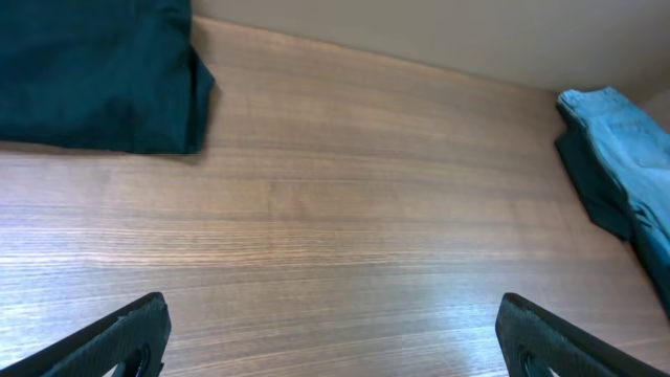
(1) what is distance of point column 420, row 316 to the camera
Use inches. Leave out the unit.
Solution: 14.8
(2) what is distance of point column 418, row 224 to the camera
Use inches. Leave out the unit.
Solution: 17.3
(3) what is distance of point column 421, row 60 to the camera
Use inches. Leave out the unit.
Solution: 25.0
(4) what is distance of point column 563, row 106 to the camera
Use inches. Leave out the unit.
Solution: 28.4
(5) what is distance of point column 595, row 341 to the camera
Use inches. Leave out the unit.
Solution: 2.6
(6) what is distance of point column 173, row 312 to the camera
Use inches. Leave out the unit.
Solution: 11.7
